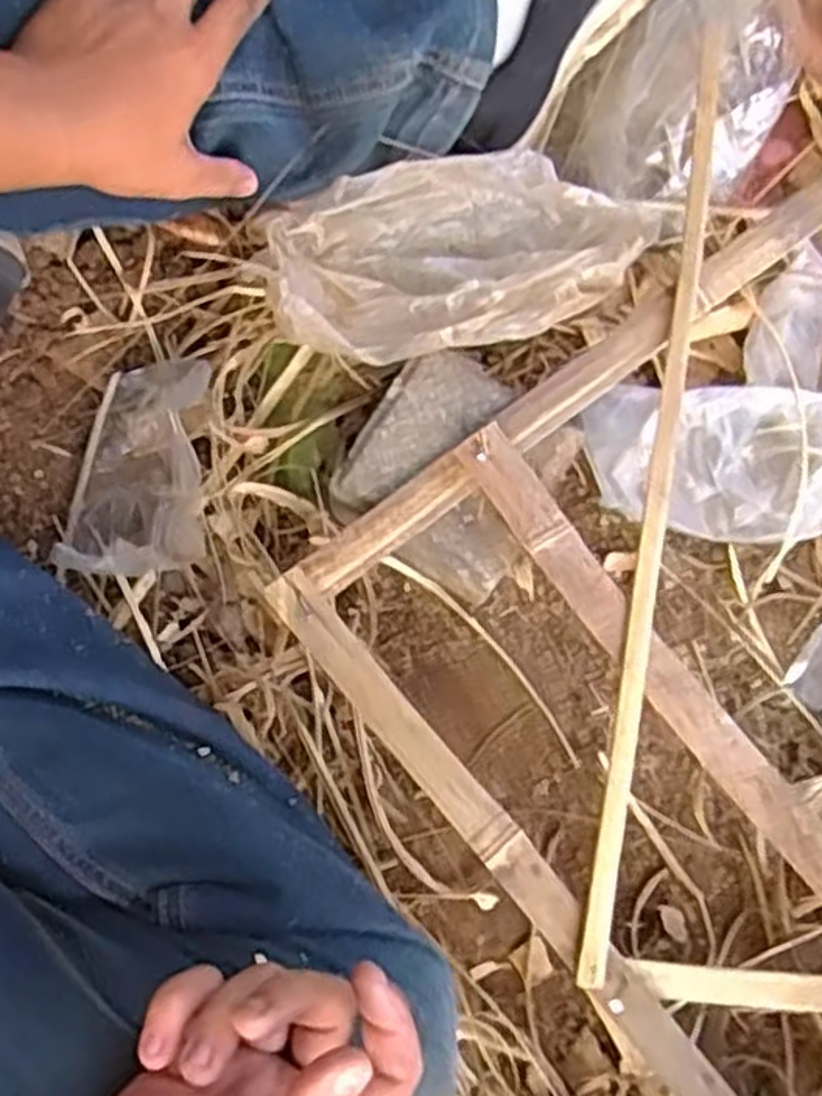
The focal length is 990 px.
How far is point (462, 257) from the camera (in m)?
0.492
